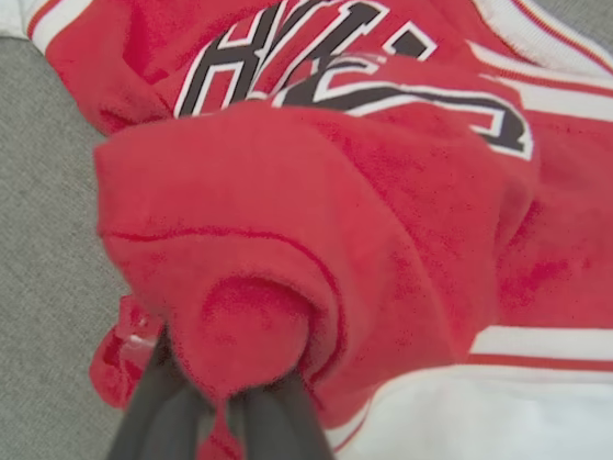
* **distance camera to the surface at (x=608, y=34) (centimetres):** 20.9
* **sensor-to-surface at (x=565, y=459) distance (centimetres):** 17.2
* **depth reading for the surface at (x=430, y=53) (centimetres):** 19.2
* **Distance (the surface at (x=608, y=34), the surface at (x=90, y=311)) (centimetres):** 20.7
